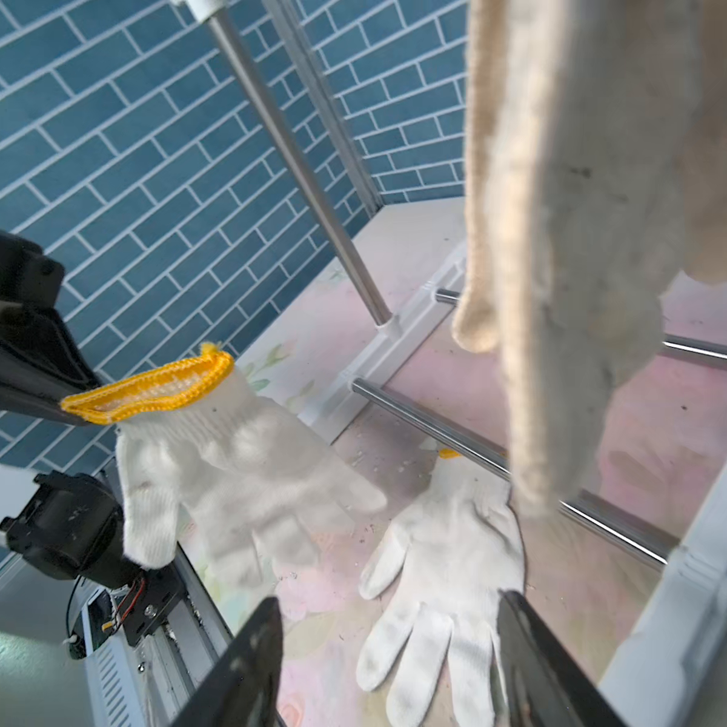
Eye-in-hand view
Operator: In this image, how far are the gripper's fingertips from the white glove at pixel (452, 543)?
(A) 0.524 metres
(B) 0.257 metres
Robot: (B) 0.257 metres
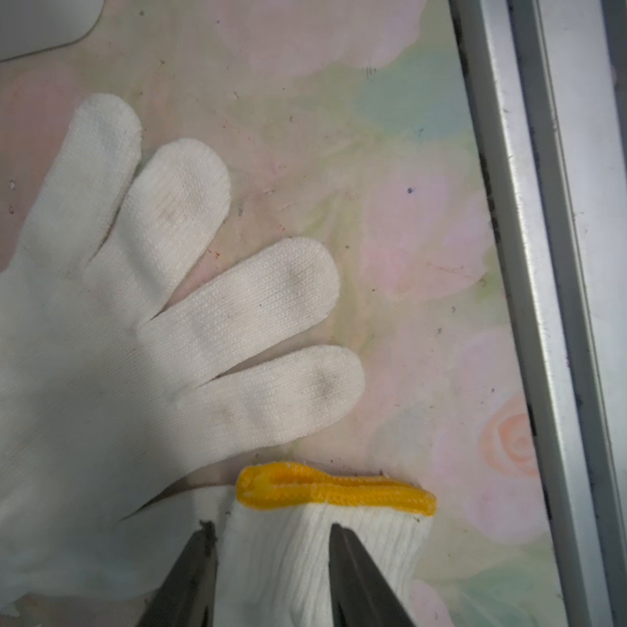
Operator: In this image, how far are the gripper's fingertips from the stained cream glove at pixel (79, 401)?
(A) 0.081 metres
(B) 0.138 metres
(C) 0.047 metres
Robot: (A) 0.081 metres
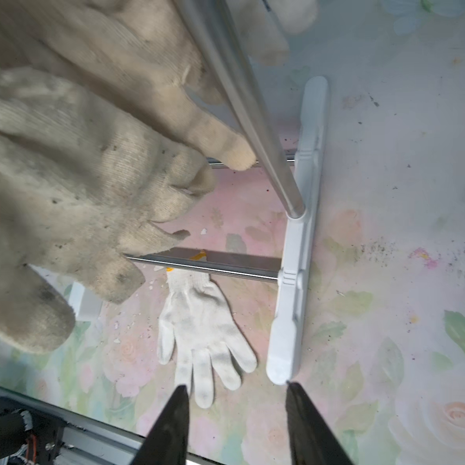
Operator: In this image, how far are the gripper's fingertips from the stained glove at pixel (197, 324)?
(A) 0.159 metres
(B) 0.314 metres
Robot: (B) 0.314 metres
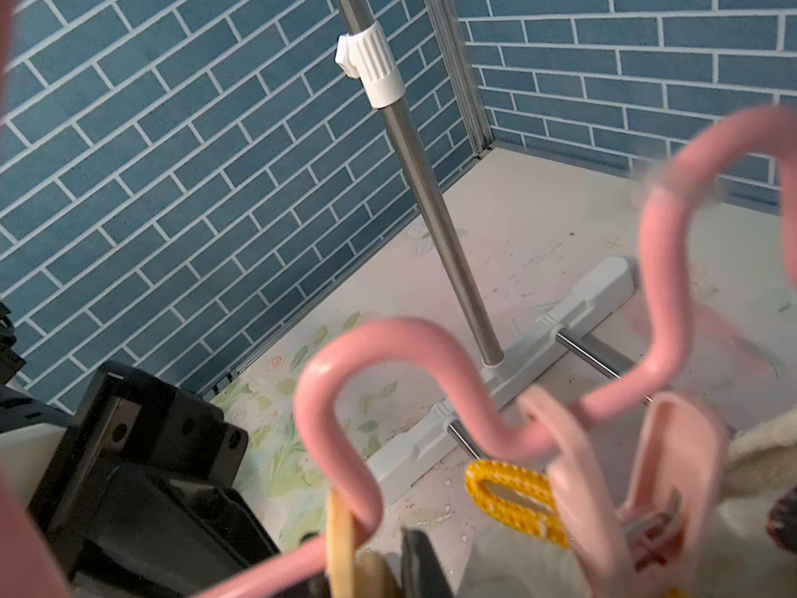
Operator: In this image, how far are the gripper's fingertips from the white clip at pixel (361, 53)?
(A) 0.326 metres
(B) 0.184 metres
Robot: (A) 0.326 metres
